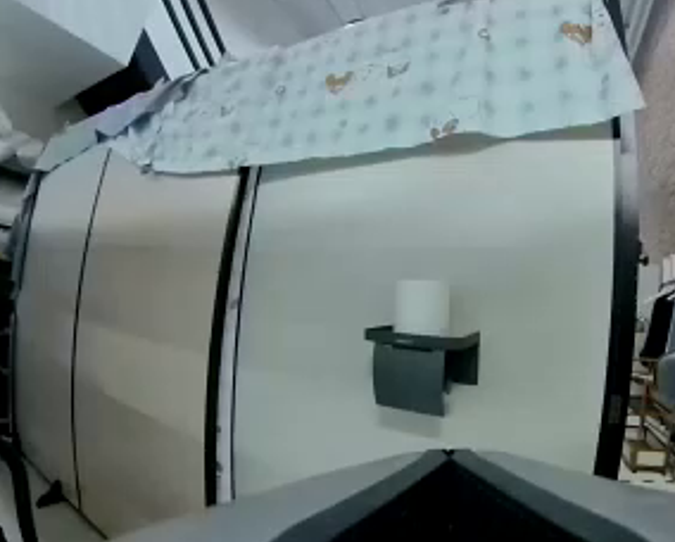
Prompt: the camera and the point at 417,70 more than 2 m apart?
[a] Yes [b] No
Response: b

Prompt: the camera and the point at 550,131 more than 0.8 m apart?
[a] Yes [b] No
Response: b

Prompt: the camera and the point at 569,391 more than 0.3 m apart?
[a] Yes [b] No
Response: a

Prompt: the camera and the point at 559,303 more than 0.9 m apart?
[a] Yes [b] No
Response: b

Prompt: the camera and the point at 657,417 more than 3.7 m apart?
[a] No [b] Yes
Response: a

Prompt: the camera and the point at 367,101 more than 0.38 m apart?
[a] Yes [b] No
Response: a

